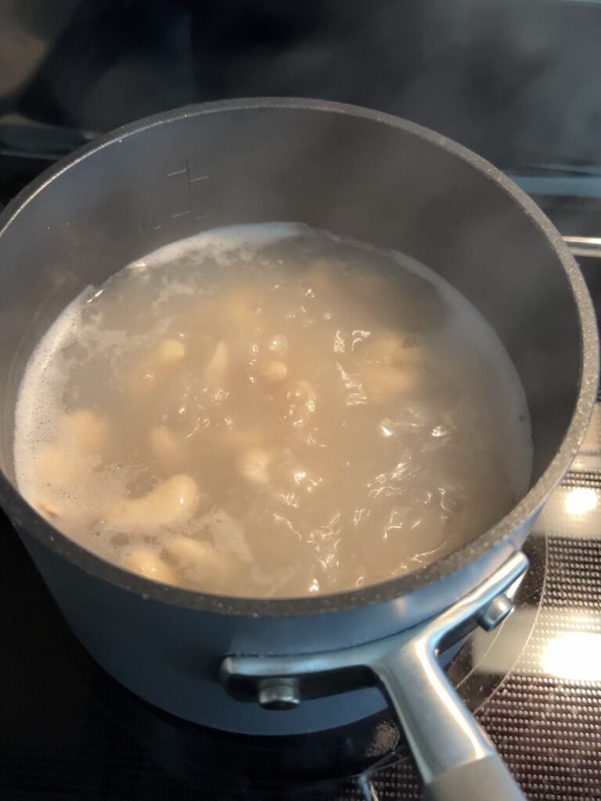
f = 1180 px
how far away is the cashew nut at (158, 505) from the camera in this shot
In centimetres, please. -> Close to 35.3 centimetres.
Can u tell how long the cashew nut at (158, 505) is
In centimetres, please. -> Estimated 2.9 centimetres.
